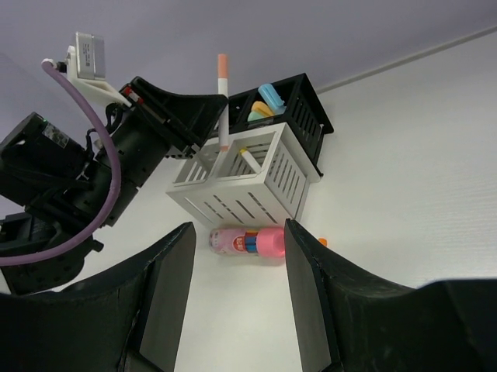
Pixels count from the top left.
the organiser located at (x=216, y=186) ahead of fingertips along the tool axis = 18.9 cm
lateral correction for the organiser located at (x=216, y=186) = Left
